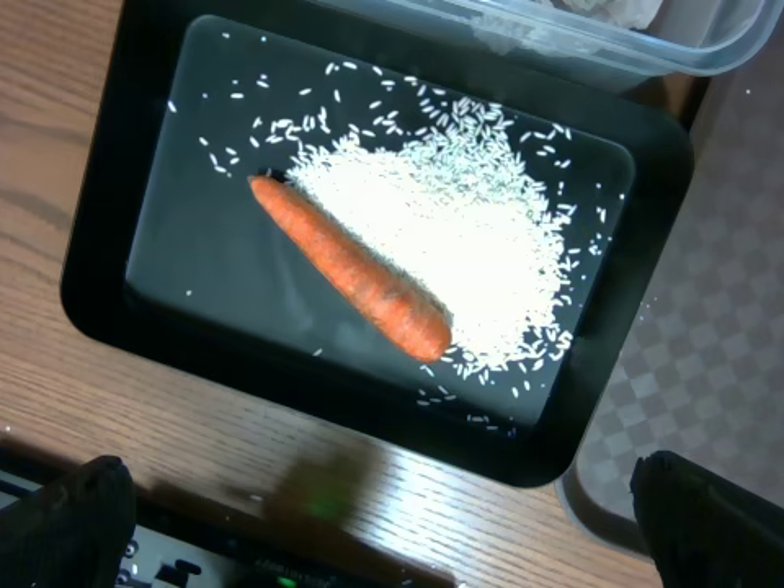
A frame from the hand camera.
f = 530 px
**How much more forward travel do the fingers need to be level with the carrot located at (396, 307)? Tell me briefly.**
Around 16.3 cm forward.

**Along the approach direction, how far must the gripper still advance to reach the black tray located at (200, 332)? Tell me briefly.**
Around 19.2 cm to go.

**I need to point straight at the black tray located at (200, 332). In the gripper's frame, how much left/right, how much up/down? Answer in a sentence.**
Go 10.2 cm left and 8.0 cm down.

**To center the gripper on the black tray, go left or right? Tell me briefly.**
Confirmed: left.

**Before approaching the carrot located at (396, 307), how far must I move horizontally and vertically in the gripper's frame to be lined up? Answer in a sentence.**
Move 0.9 cm right and 4.9 cm down.

